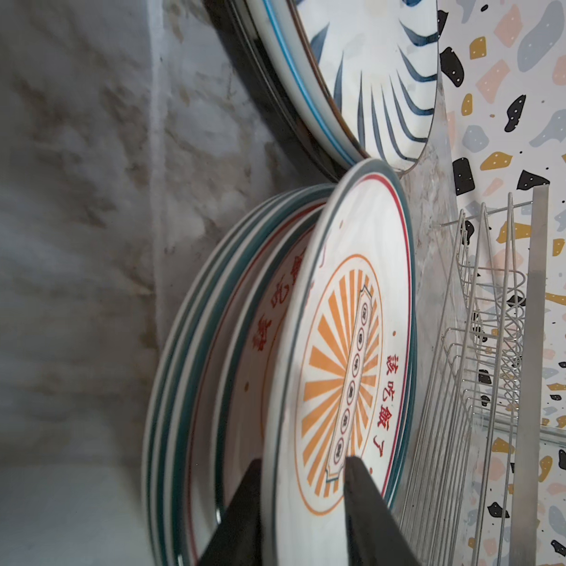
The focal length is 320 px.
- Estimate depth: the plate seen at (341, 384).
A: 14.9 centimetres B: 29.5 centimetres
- A
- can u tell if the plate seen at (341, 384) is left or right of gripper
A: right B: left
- A
